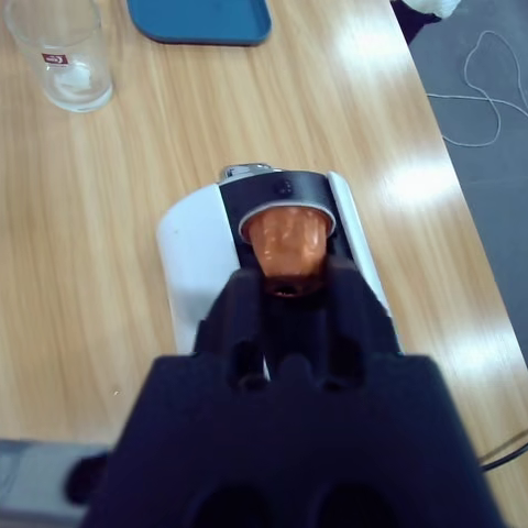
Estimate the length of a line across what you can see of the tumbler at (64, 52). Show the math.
Actual size ≈ 6.3 cm
Opposite edges: (27, 60), (104, 44)
Size in pixels = √((104 − 27)² + (60 − 44)²) = 79 px
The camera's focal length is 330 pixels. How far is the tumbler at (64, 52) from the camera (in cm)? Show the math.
Depth = focal length × actual size / size in pixels = 330 × 6.3 / 79 = 26.3 cm
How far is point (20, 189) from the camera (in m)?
0.296
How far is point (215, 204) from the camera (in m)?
0.125
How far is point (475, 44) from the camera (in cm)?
177.4
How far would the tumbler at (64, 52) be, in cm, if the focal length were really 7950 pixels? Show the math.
Depth = focal length × actual size / size in pixels = 7950 × 6.3 / 79 = 634.0 cm
